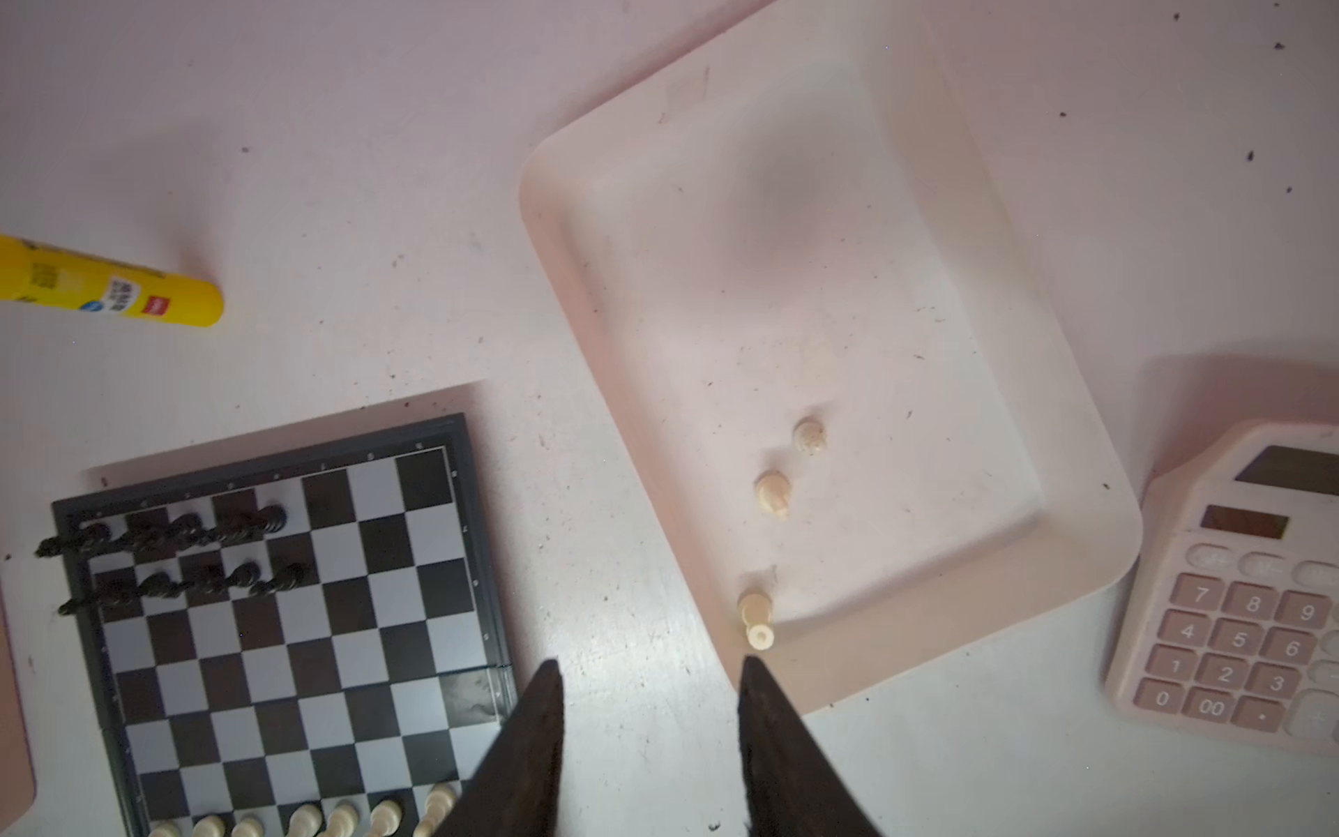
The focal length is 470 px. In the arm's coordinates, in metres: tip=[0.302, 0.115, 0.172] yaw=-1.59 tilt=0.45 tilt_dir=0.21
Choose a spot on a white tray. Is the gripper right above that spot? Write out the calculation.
White tray: pixel (579, 290)
Where the gripper would land: (672, 521)
Offset right in the image ≈ -0.049 m
Offset up in the image ≈ 0.109 m
Image right, in the arm's axes = (cos(yaw), sin(yaw)) = (cos(-1.59), sin(-1.59)) = (-0.019, -1.000)
Image up, in the arm's axes = (-sin(yaw), cos(yaw)) = (1.000, -0.019)
Move = offset right × image right + offset up × image up = -0.049 × (-0.019, -1.000) + 0.109 × (1.000, -0.019) = (0.110, 0.047) m
Goal = tip + move = (0.302, 0.115) + (0.110, 0.047) = (0.412, 0.162) m
Distance to move = √(0.110² + 0.047²) = 0.120 m
Lined up (within 0.02 m)? 0.120 ≥ 0.02, so no
